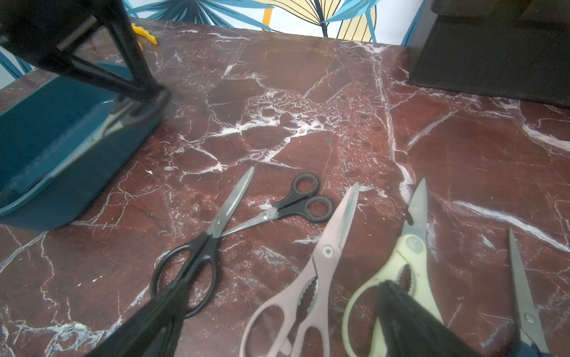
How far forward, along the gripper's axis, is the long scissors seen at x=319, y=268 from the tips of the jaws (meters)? 0.077 m
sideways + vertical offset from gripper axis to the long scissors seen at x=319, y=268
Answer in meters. 0.038 m right and 0.077 m down
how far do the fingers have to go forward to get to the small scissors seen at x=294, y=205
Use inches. 5.3 in
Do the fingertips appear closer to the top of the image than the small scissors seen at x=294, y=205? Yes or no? No
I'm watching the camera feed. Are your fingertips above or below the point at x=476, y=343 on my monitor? Above
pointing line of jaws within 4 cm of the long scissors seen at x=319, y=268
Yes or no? No
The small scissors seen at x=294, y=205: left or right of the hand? Right
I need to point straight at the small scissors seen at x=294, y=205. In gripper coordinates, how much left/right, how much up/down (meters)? 0.015 m right and 0.047 m down
